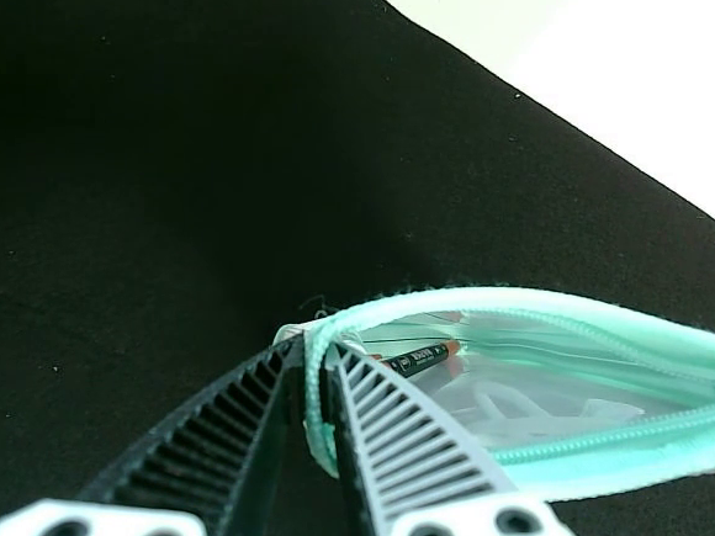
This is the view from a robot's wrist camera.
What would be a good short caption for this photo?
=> A robot gripper pinching an open mint-green pouch.
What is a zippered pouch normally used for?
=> It is normally used for storing and carrying small items such as pens.
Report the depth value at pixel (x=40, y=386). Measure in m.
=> Pixel (x=40, y=386) sits about 0.232 m away.
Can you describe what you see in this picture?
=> Gripper fingers are holding the edge of an open mint-green zippered pouch, with a dark pen-like item and some whitish objects visible inside, over a black surface.
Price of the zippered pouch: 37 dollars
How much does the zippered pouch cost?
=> The zippered pouch costs 37 dollars.
